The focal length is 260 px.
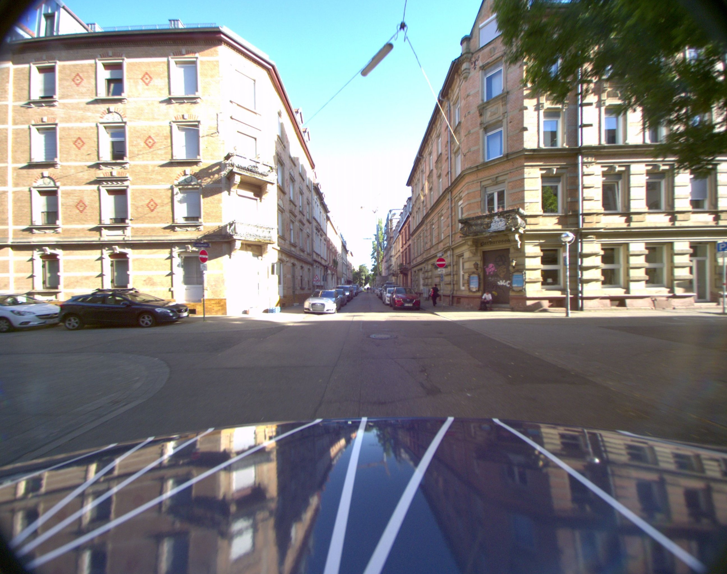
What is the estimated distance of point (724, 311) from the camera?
11090 millimetres

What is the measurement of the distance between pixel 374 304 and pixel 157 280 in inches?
580

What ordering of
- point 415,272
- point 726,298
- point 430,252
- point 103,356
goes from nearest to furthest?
point 103,356 → point 726,298 → point 430,252 → point 415,272

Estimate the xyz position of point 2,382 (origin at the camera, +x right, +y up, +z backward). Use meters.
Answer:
(-6.41, -1.65, -4.52)

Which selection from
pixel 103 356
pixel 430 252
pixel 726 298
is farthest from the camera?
pixel 430 252

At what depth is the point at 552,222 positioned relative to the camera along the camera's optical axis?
1323 cm

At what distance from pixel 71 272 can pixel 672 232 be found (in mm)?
31415

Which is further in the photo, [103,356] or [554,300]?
[554,300]

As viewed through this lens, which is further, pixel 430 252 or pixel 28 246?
pixel 430 252

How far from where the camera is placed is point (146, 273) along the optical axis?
533 inches

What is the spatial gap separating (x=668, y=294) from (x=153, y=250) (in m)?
26.8

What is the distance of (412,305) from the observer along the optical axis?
630 inches

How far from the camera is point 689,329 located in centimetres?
805

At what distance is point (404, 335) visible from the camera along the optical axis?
803cm

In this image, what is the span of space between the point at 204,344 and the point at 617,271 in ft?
64.7

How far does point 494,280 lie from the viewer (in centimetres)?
1475

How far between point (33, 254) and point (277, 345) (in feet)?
54.8

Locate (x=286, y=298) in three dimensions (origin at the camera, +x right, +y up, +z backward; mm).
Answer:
(-5577, -613, -18156)

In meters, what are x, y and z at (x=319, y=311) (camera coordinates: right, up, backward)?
(-2.56, -1.23, -14.49)

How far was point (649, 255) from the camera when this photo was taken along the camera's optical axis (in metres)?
14.7

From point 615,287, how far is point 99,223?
27241 mm

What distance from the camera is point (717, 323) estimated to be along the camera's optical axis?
340 inches
